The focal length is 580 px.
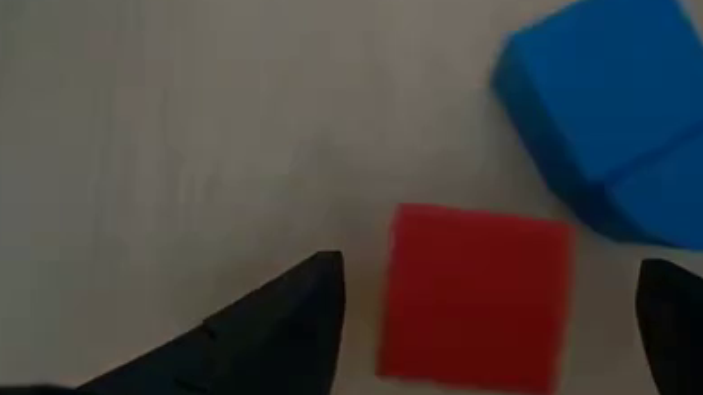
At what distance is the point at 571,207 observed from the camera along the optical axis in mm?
120

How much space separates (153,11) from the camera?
137mm

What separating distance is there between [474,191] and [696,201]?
0.152 ft

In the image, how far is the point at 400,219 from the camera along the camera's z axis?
9.9 cm

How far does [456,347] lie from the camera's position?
9.5cm

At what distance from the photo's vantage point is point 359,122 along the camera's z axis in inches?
5.12

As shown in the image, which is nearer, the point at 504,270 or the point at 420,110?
the point at 504,270

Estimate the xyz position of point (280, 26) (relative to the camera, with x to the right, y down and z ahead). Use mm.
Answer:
(-15, -38, 133)

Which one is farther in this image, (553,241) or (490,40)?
(490,40)

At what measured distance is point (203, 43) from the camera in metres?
0.14

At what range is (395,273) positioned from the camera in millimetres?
98

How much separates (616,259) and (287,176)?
0.244 ft

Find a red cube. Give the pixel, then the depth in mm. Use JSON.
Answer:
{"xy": [477, 300], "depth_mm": 95}

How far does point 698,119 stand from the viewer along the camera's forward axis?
9.2cm

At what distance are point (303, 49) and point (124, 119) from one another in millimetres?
42

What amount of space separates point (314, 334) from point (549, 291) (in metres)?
0.04

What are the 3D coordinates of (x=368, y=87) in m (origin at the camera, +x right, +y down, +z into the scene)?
(0.004, -0.025, 0.130)
